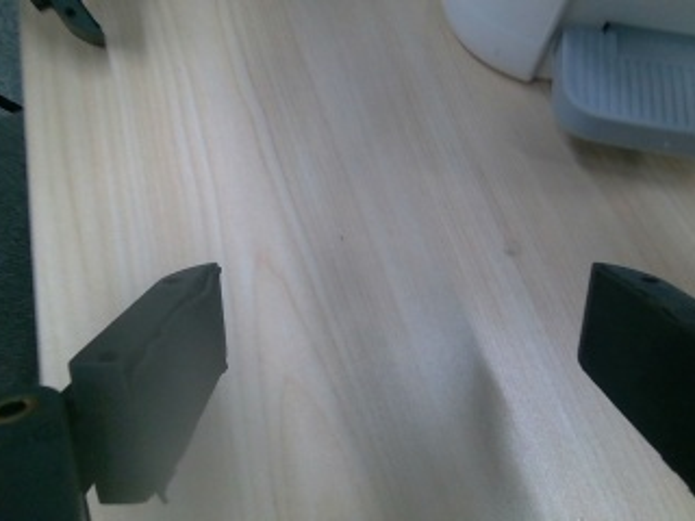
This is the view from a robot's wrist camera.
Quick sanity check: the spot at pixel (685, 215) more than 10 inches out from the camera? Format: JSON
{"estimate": false}
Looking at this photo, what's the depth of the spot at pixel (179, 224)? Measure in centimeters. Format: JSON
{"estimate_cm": 16.1}
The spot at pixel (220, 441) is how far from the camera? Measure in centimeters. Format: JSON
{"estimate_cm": 13.4}
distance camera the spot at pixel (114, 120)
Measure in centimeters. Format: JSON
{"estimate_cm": 18.0}
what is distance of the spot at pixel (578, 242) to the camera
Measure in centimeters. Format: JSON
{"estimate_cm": 15.4}
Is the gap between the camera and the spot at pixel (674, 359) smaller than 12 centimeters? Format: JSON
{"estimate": true}
